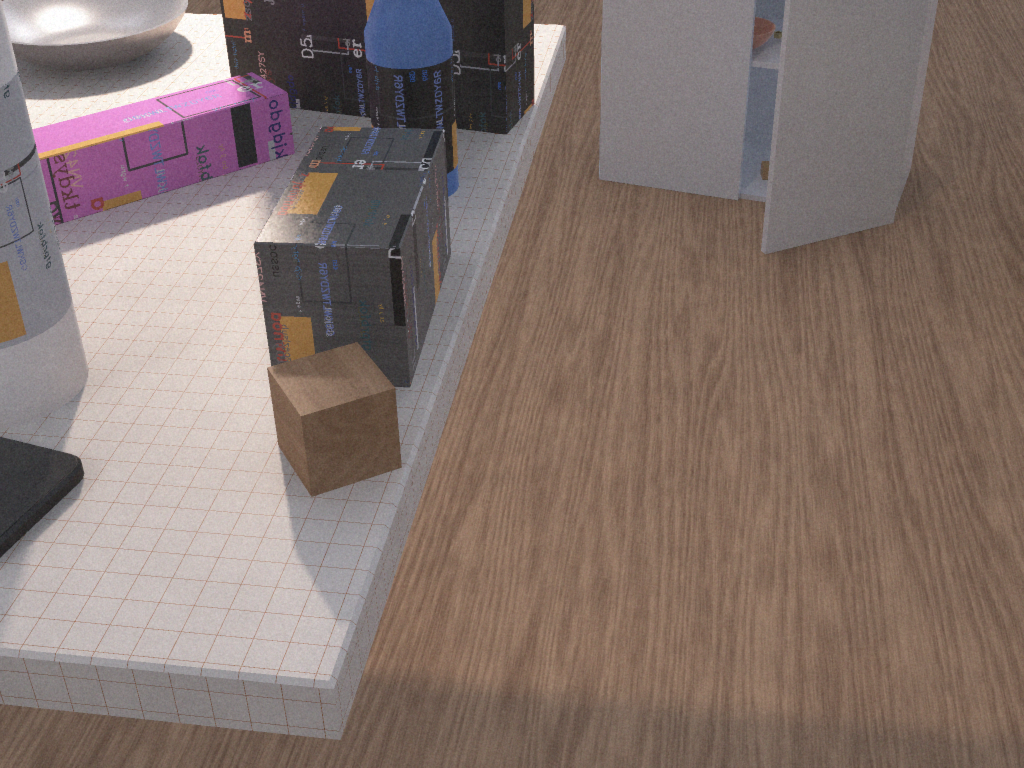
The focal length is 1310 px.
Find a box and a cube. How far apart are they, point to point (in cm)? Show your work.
Box: at (162, 144), depth ≈ 77.8 cm
Cube: at (335, 418), depth ≈ 53.0 cm
Gap across the image ≈ 20.7 cm
Depth gap = 77.8 - 53.0 = 24.8 cm
Distance = sqrt(gap across the image^2 + depth gap^2) = sqrt(20.7^2 + 24.8^2) = 32.3 cm
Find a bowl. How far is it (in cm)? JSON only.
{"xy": [89, 27], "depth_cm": 103.5}
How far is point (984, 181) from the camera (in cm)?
251.5
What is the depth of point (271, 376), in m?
0.549
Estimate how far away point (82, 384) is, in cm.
61.6
